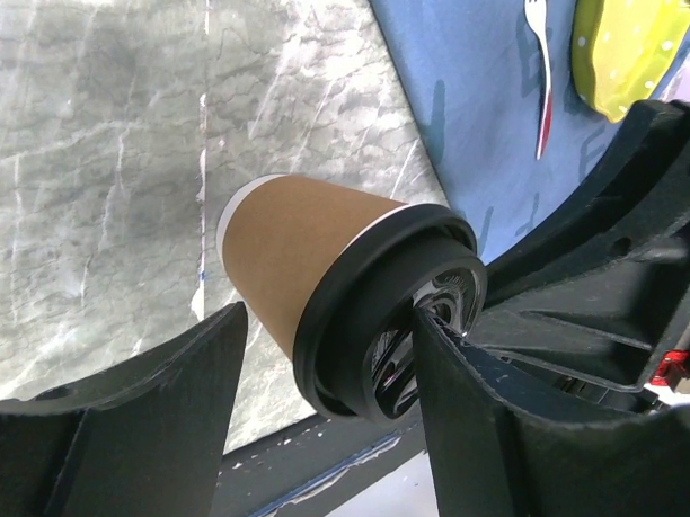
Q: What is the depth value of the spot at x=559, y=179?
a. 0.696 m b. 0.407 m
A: b
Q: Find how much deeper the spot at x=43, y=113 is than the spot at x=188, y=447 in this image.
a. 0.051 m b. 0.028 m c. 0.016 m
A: a
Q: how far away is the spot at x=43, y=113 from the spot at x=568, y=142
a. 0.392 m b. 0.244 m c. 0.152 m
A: a
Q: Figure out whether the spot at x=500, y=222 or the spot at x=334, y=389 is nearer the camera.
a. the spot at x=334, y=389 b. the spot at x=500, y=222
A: a
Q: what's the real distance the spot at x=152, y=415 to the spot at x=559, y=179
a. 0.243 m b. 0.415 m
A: b
